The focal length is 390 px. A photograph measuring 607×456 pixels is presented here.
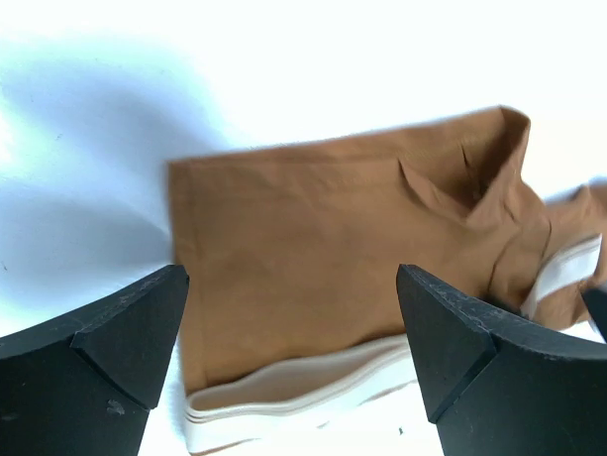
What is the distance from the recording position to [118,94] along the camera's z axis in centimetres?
12.3

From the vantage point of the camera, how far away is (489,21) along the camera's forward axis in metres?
0.17

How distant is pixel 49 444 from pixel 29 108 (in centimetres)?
9.4

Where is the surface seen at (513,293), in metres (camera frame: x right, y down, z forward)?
(0.142, 0.044, 0.258)

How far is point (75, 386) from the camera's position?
81mm

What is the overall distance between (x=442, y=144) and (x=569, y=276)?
0.553 feet

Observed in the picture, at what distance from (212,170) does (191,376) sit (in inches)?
3.99

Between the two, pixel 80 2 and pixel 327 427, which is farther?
pixel 327 427

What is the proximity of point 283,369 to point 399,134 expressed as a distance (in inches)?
5.22

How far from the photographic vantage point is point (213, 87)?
0.13 m

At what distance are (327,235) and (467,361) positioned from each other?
0.10 metres

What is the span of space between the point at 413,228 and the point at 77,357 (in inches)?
6.42

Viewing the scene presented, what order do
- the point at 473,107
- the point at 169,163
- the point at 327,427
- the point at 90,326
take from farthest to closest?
1. the point at 327,427
2. the point at 473,107
3. the point at 169,163
4. the point at 90,326

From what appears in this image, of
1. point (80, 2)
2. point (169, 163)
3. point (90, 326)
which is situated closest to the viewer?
point (90, 326)

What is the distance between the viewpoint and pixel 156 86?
0.415 ft

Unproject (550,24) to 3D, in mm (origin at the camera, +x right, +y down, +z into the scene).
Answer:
(118, -97, 183)

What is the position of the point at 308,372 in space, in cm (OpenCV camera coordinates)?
(0.3, 7.9, 21.1)

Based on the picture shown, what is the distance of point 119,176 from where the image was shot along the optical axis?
0.13 m

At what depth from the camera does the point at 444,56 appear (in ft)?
0.55

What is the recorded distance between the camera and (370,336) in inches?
8.82

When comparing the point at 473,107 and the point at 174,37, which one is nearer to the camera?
the point at 174,37

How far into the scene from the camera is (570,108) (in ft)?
0.71
